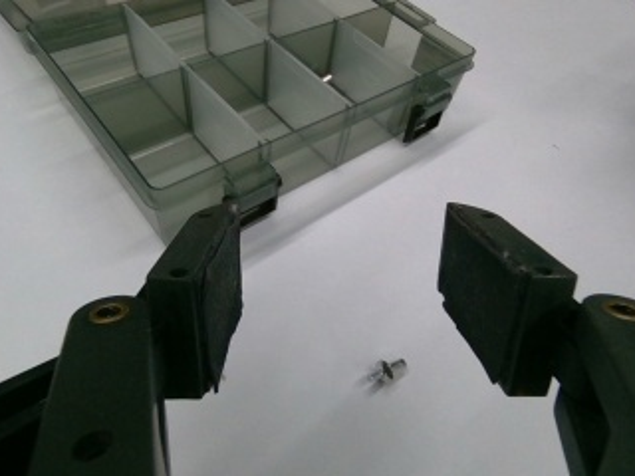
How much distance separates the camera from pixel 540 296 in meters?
0.076

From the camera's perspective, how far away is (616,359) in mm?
62

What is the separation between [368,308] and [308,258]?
0.035 metres

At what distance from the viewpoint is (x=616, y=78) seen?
32.7 centimetres

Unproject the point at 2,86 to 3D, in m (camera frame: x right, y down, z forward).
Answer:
(-0.175, -0.084, 0.237)

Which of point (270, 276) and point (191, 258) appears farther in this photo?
point (270, 276)

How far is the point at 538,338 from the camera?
78mm

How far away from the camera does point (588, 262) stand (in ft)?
0.709

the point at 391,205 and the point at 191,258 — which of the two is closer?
the point at 191,258

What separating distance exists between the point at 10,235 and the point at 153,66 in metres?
0.111

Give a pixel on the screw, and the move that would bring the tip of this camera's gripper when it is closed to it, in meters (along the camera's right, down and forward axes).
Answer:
(385, 369), offset (0.022, 0.055, 0.056)

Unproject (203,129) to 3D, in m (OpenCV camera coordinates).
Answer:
(-0.057, -0.054, 0.216)

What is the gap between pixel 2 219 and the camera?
0.188 meters

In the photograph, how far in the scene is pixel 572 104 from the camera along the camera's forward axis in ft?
0.978

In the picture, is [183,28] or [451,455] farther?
[183,28]

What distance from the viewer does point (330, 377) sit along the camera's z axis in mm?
165

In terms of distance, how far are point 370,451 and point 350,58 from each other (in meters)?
0.204

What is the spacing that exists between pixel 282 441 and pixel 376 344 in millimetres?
52
